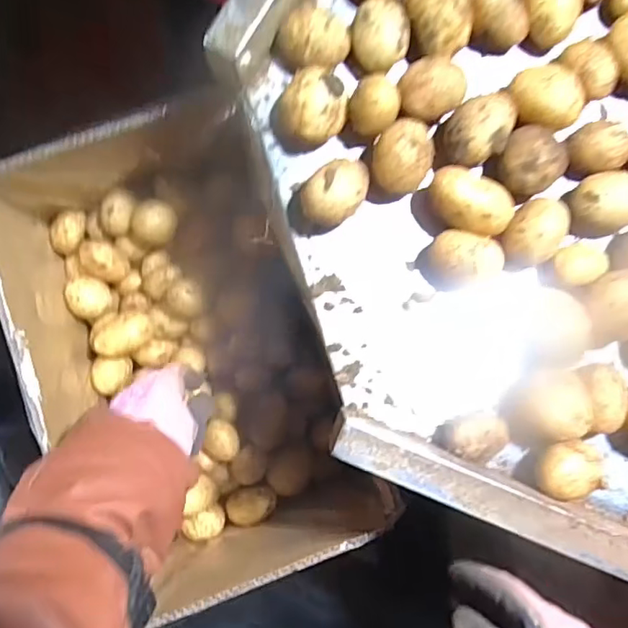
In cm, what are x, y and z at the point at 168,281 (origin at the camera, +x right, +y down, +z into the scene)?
(-16.2, -3.6, 61.8)

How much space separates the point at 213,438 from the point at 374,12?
414 millimetres

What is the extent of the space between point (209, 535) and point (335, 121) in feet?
1.439

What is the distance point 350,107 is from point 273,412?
12.69 inches

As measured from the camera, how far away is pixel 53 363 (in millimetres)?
499

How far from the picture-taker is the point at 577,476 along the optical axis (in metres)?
0.368

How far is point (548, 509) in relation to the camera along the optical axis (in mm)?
353

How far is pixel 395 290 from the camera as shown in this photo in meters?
0.410

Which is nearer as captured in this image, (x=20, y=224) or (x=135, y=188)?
(x=20, y=224)

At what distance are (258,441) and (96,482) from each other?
0.237 meters

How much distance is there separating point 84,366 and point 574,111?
511mm

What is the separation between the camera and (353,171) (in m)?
0.381

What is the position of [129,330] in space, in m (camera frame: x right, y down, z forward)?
(-0.193, 0.018, 0.582)

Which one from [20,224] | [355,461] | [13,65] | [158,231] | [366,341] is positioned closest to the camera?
[355,461]

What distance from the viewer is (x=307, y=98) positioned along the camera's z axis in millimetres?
379

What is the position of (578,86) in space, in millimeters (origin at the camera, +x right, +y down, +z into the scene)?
(185, -159, 389)

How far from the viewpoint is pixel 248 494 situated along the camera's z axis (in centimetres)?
59.6

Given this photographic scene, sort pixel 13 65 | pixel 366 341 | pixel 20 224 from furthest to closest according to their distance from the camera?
pixel 13 65
pixel 20 224
pixel 366 341

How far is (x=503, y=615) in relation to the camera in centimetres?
38.4

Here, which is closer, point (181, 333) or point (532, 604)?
point (532, 604)

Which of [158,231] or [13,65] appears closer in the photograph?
[158,231]

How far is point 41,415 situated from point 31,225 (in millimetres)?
201

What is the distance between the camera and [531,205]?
388 millimetres
